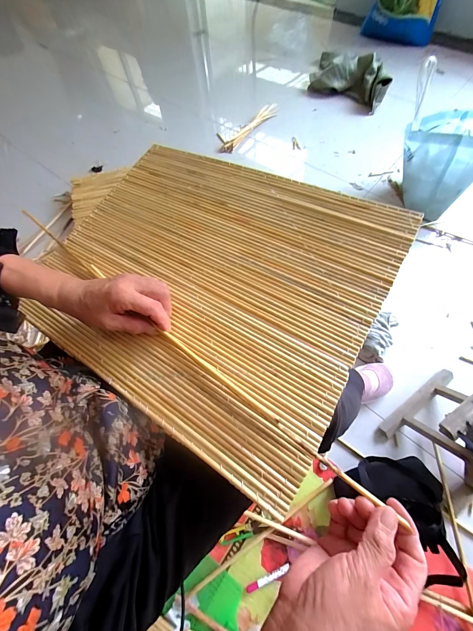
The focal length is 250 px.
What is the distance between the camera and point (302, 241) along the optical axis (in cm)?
37.0

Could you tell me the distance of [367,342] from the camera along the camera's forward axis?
2.379ft

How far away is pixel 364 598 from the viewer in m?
0.18

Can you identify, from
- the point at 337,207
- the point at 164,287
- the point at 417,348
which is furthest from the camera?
the point at 417,348

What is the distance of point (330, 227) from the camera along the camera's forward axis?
0.37 m

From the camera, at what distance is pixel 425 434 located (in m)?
0.61

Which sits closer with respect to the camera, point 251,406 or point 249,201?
point 251,406

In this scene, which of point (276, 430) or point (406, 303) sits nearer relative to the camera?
point (276, 430)

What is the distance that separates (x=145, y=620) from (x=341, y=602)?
0.876 ft

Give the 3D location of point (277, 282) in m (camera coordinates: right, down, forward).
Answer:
(0.059, -0.049, 0.358)

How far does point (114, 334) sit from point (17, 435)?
18.8 cm

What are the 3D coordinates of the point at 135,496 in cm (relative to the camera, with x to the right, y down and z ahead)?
(-11.7, 21.0, 30.0)

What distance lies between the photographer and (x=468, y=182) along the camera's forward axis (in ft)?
2.80

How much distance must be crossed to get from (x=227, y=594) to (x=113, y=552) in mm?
474

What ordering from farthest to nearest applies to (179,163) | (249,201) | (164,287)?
(179,163) → (249,201) → (164,287)

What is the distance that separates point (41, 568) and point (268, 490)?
189mm

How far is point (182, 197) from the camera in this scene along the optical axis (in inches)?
17.85

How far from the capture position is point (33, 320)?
0.40 metres

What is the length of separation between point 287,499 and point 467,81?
2.44 meters

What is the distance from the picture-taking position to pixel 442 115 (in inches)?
35.47

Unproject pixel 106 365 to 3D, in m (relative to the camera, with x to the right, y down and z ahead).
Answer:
(-0.181, 0.068, 0.357)

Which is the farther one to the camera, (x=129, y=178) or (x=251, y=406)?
(x=129, y=178)

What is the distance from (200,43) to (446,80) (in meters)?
1.56
